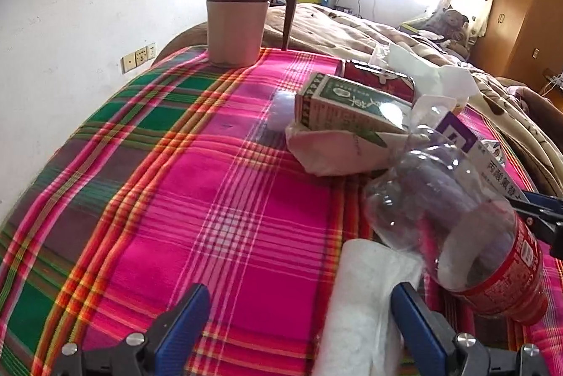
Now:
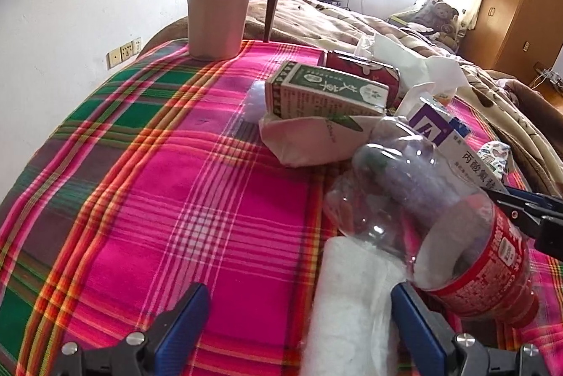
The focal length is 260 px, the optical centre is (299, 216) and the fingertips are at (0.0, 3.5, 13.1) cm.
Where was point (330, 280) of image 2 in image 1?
[342, 278]
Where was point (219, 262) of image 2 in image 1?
[246, 259]
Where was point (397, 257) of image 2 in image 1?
[415, 259]
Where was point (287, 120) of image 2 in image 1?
[316, 132]
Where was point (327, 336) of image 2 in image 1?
[336, 328]
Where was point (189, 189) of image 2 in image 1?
[215, 191]
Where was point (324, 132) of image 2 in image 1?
[351, 146]
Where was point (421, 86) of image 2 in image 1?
[435, 97]
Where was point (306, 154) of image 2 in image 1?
[332, 164]
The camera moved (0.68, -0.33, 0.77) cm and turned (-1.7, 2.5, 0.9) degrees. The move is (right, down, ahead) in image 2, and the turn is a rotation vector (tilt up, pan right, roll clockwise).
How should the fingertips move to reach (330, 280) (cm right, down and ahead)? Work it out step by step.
In image 1: (342, 278)
Lens distortion: too large to triangulate
Estimated depth ≈ 11.5 cm
Right of the camera = (x − centre x) × depth ÷ focal length = (330 − 299) × 11.5 ÷ 260 = 1.4 cm
Down from the camera = (y − centre y) × depth ÷ focal length = (280 − 216) × 11.5 ÷ 260 = 2.8 cm
From the fingertips = (right, down, depth) − fingertips = (1.4, 2.8, 11.5) − (0.0, 3.5, 13.1) = (1.4, -0.7, -1.6) cm
Between the fingers? yes
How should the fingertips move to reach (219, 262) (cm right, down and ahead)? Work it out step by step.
In image 1: (246, 259)
Lens distortion: too large to triangulate
Estimated depth ≈ 12.4 cm
Right of the camera ≈ -4.0 cm
Down from the camera ≈ 2.3 cm
From the fingertips = (right, down, depth) − fingertips = (-4.0, 2.3, 12.4) − (0.0, 3.5, 13.1) = (-4.0, -1.2, -0.7) cm
Between the fingers? maybe
